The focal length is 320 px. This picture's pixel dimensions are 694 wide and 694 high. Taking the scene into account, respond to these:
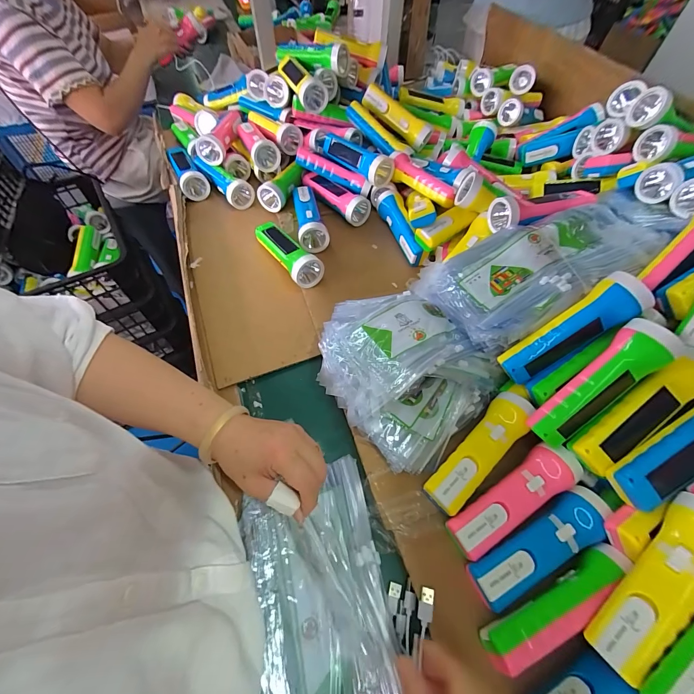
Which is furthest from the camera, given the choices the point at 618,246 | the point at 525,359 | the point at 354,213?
the point at 354,213

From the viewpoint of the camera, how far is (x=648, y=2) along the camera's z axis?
58.92 inches

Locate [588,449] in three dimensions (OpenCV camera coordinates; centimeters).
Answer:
(25.4, 10.7, 33.7)

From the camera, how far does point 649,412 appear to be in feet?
1.097

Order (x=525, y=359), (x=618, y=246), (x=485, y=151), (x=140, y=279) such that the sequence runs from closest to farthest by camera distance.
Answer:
1. (x=525, y=359)
2. (x=618, y=246)
3. (x=485, y=151)
4. (x=140, y=279)

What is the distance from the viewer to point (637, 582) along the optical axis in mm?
282

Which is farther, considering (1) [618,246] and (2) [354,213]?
(2) [354,213]

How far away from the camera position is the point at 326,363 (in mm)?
434

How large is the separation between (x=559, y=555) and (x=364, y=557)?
0.649 ft

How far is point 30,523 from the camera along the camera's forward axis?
0.180 meters

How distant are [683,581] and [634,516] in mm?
55

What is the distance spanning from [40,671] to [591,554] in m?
0.439

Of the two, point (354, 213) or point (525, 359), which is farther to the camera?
point (354, 213)

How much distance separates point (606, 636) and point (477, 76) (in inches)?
39.50

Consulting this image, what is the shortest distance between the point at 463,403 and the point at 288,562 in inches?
10.64

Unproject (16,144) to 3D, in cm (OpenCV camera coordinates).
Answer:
(-147.1, -90.4, 144.1)

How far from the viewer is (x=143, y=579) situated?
22.4cm

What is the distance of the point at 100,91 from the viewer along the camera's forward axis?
78.3 centimetres

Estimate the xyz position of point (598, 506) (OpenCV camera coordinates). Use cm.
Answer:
(27.0, 17.1, 34.4)

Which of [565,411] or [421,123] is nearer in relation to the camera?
[565,411]

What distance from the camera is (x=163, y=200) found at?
1.071 meters

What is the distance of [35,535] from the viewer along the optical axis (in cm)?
18.0

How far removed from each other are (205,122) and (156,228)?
555 millimetres
